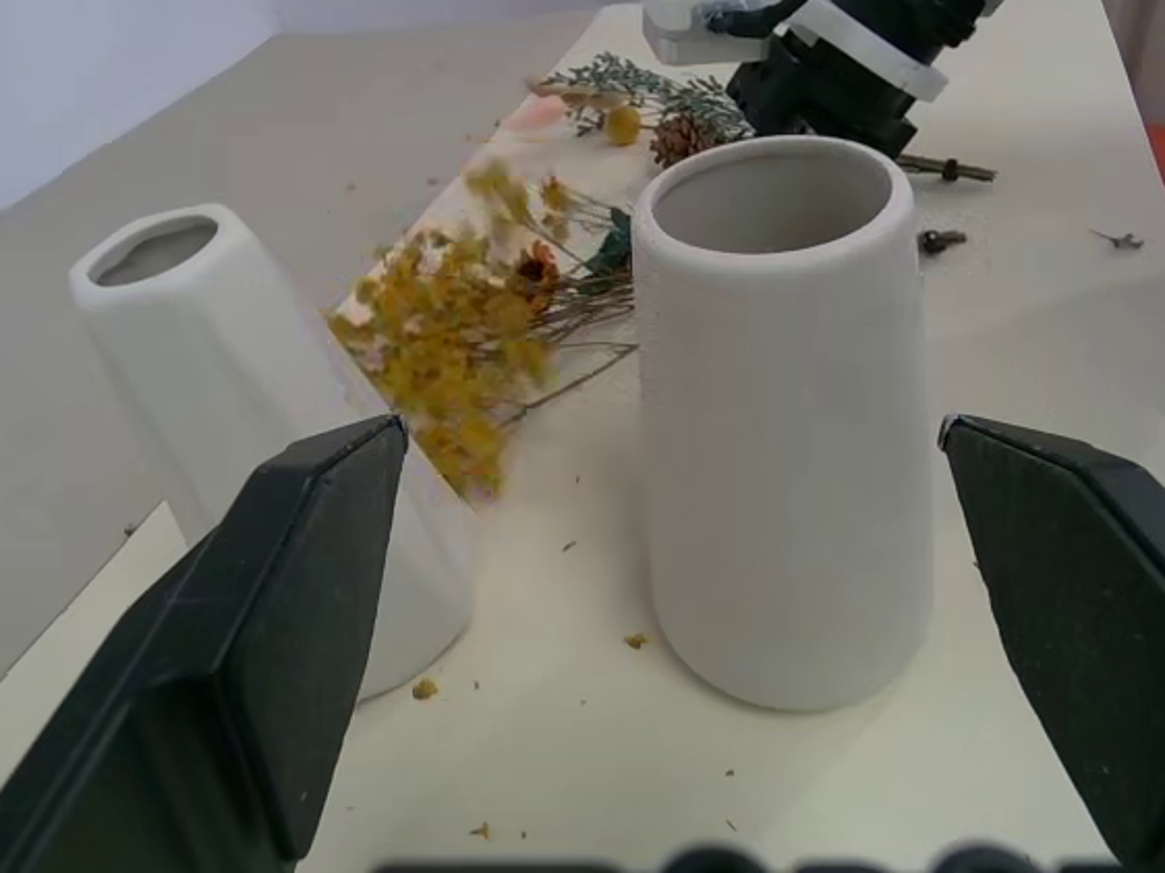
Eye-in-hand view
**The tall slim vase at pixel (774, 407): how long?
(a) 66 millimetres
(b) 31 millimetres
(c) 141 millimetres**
(c)

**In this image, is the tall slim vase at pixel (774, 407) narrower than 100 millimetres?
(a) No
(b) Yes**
(b)

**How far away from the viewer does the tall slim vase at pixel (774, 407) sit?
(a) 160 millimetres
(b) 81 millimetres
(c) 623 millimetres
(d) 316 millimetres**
(a)

